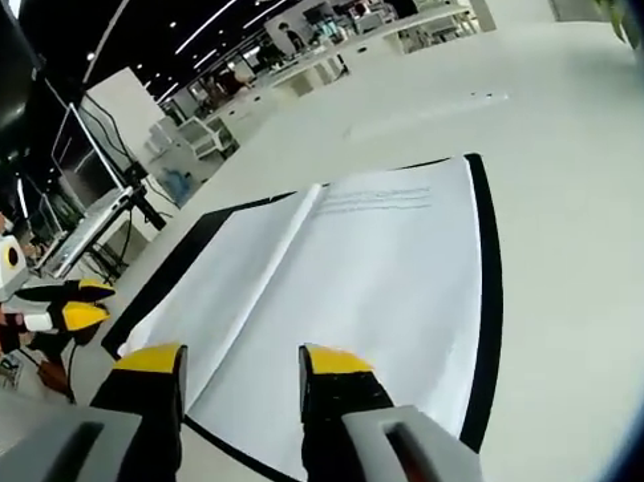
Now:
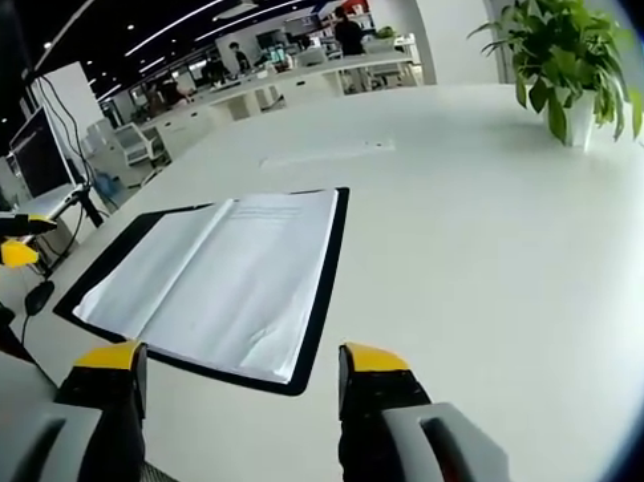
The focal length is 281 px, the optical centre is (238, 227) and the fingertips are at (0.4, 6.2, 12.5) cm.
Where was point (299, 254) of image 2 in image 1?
[444, 252]
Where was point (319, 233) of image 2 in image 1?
[463, 218]
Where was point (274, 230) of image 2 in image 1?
[397, 222]
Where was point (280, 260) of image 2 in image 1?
[419, 264]
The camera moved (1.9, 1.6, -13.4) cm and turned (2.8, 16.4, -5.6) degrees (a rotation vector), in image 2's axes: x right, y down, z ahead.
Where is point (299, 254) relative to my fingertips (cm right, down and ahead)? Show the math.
In image 1: (444, 252)
Lens distortion: too large to triangulate
Depth by eye ≈ 31.8 cm
Right of the camera = (x - centre x) × depth / focal length = (299 - 238) × 31.8 / 281 = 6.9 cm
Down from the camera = (y - centre y) × depth / focal length = (254 - 227) × 31.8 / 281 = 3.1 cm
From the fingertips = (right, down, depth) - fingertips = (6.9, 3.1, 31.8) - (0.4, 6.2, 12.5) = (6.5, -3.1, 19.3) cm
Is that point where the fingertips would close? no
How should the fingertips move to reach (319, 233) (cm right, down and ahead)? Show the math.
In image 1: (463, 218)
Lens distortion: too large to triangulate
Depth by eye ≈ 33.8 cm
Right of the camera ≈ 10.0 cm
Down from the camera ≈ 0.7 cm
From the fingertips = (right, down, depth) - fingertips = (10.0, 0.7, 33.8) - (0.4, 6.2, 12.5) = (9.6, -5.5, 21.3) cm
Is that point where the fingertips would close? no
